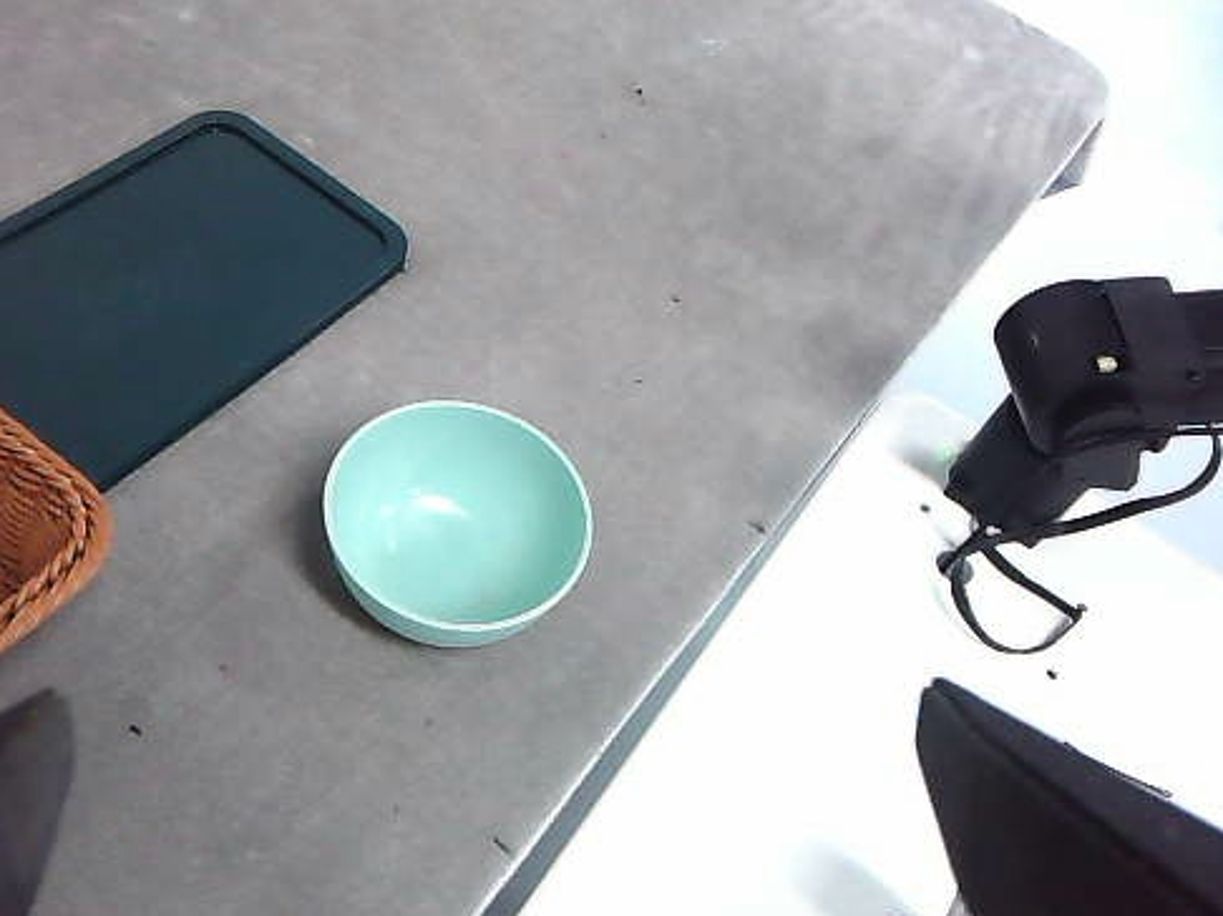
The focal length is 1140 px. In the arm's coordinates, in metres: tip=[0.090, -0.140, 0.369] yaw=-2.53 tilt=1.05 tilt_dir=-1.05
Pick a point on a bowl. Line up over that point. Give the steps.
Bowl: at (456, 509)
Where the gripper would land: below the picture
Gap right in the picture: about 0.028 m
Gap up in the picture: about 0.276 m
Picture right, in the arm's axes = (cos(yaw), sin(yaw)) = (cos(-2.53), sin(-2.53)) = (-0.819, -0.574)
Picture up, in the arm's axes = (-sin(yaw), cos(yaw)) = (0.574, -0.819)
Move = gap right * picture right + gap up * picture up = 0.028 * (-0.819, -0.574) + 0.276 * (0.574, -0.819) = (0.135, -0.242) m
Target = tip + move = (0.090, -0.140) + (0.135, -0.242) = (0.225, -0.382) m
Length of the move = sqrt(0.135^2 + (-0.242)^2) = 0.277 m
Already lined up (within 0.02 m)? 0.277 >= 0.02, so no
